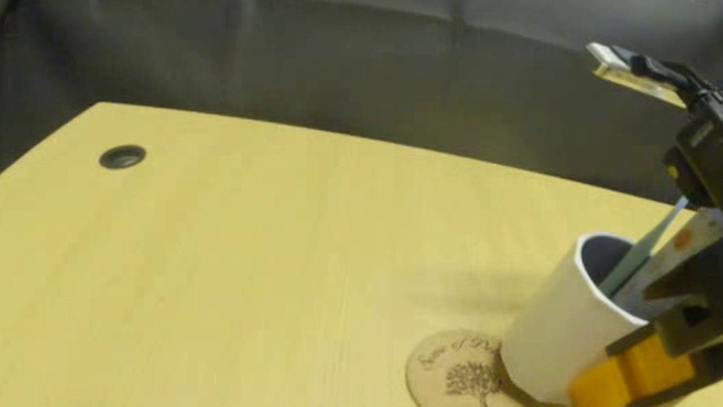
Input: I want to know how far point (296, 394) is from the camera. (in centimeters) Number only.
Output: 26.5
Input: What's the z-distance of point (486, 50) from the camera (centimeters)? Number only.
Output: 63.6
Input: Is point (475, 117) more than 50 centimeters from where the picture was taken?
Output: yep
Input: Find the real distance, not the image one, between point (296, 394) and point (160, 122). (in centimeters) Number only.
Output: 51.5
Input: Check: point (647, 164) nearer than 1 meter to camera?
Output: yep
